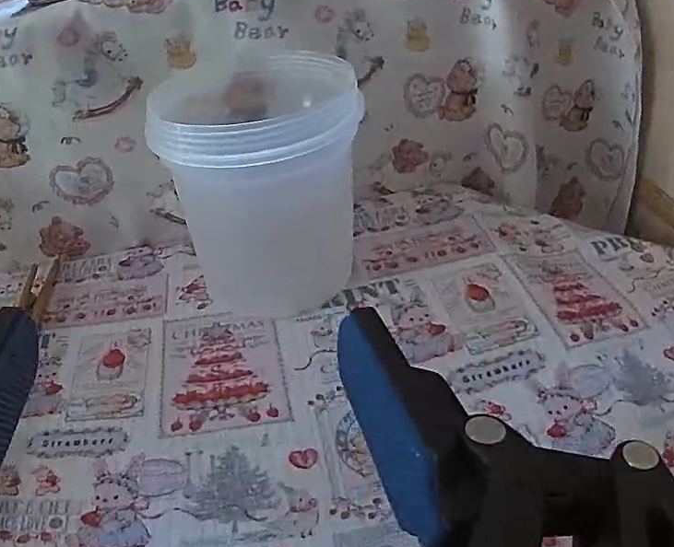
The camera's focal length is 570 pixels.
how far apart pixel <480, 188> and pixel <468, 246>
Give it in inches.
2.7 in

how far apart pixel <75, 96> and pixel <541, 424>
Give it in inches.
10.4 in

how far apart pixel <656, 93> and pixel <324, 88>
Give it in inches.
9.0 in

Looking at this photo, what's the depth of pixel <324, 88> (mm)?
252 mm

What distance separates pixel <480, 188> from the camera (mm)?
357 mm

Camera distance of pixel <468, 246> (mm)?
303 mm

